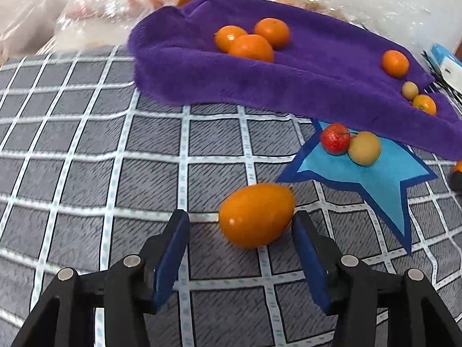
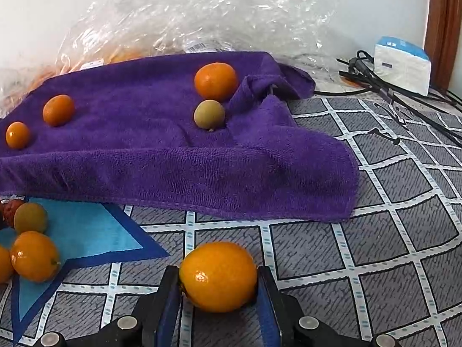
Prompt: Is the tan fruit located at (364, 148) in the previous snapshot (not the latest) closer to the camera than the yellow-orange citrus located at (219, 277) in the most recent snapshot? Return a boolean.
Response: false

